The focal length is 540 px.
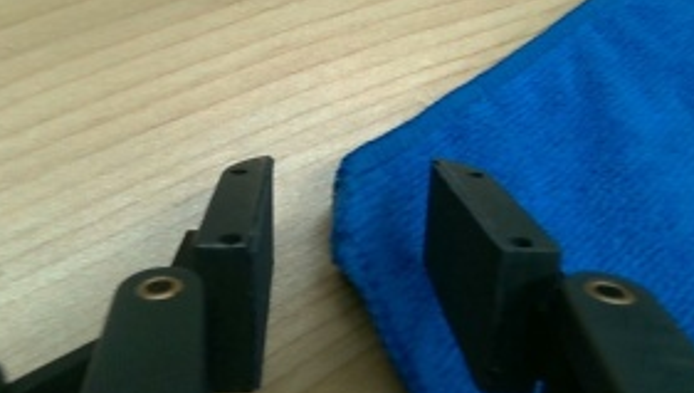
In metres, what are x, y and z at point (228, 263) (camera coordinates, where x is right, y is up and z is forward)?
(-0.016, -0.009, 0.072)

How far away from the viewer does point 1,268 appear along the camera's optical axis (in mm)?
98

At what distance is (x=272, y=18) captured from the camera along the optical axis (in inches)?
5.62

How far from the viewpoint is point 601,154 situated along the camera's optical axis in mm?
134

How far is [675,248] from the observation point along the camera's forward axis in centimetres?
12.1

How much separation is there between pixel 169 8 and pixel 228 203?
0.259 ft

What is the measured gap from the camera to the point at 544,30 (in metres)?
0.164

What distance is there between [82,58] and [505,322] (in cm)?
10.9

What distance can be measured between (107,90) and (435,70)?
0.282 feet

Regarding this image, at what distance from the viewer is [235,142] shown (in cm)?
12.3

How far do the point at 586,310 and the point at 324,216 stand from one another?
5.5cm

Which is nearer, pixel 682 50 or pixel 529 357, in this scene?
pixel 529 357

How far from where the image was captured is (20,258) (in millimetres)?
99

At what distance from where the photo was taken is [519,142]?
0.420 ft

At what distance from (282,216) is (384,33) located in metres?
0.065

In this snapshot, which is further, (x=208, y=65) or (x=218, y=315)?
(x=208, y=65)

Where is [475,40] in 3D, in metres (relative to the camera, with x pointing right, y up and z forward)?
(0.037, 0.045, 0.158)

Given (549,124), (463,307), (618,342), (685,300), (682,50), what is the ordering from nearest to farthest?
(618,342) < (463,307) < (685,300) < (549,124) < (682,50)

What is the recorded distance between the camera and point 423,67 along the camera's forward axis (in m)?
0.149

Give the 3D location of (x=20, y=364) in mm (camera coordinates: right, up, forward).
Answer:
(-58, -30, 92)

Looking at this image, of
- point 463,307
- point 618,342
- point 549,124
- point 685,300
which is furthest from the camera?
point 549,124

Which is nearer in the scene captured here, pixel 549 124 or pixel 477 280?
pixel 477 280

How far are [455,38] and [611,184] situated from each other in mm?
59
